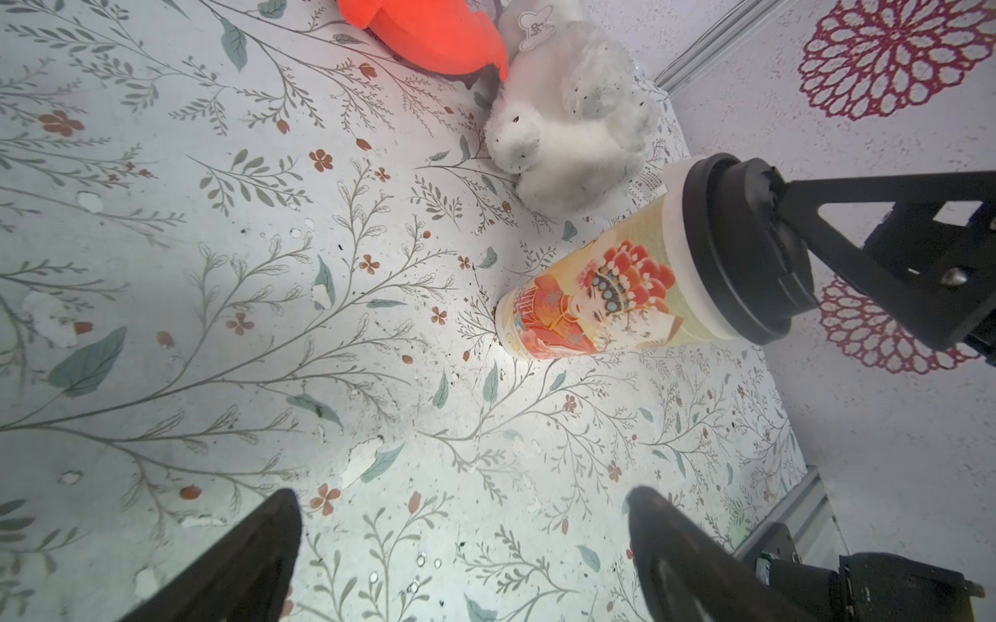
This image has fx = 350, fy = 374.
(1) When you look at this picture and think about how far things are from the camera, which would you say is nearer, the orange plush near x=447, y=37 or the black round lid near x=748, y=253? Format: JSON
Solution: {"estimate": "black round lid"}
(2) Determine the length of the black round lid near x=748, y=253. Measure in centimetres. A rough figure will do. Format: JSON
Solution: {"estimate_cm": 9}
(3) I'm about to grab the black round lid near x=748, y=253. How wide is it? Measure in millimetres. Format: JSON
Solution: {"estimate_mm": 46}
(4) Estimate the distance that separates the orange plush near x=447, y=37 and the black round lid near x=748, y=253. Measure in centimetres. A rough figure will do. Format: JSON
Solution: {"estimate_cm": 26}
